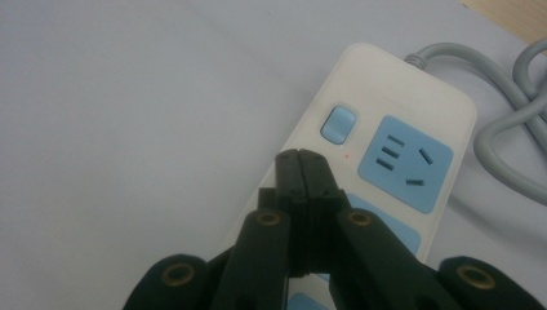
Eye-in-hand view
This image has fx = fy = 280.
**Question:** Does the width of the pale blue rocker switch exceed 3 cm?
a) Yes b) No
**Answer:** b

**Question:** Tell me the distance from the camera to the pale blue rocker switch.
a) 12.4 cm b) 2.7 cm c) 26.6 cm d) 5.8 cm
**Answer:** a

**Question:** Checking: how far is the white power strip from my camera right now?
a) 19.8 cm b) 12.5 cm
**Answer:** b

